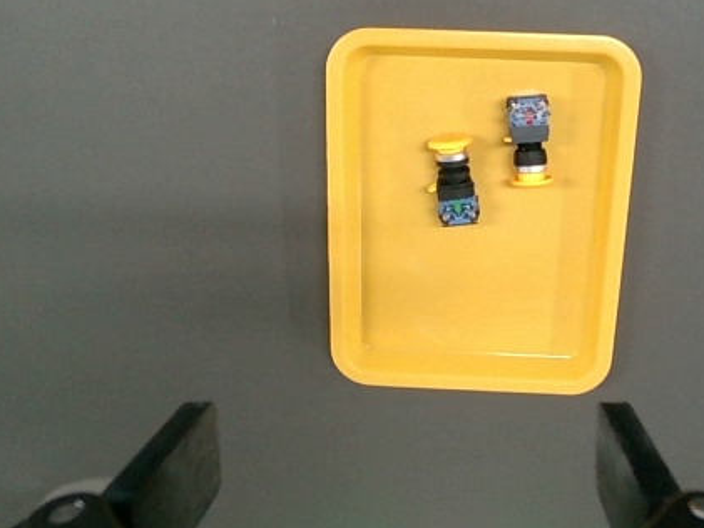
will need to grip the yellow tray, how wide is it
10.5 inches

